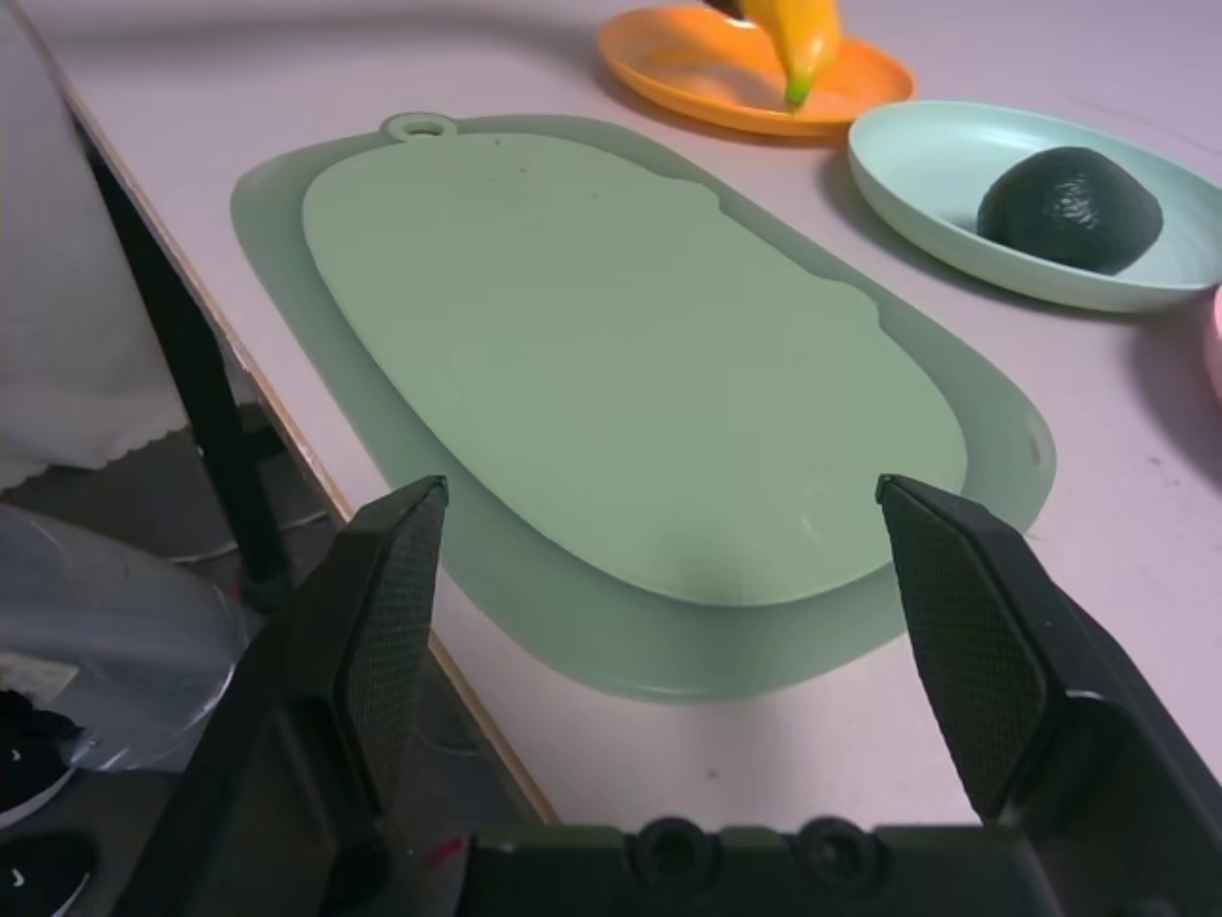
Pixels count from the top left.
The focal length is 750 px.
> If only the left half of the picture were kept, would the avocado at (1066,205) be cropped out?
Yes
> With pixel x growing to the right, is the x of the yellow banana at (791,37) minus the x of the avocado at (1066,205) negative or positive?
Negative
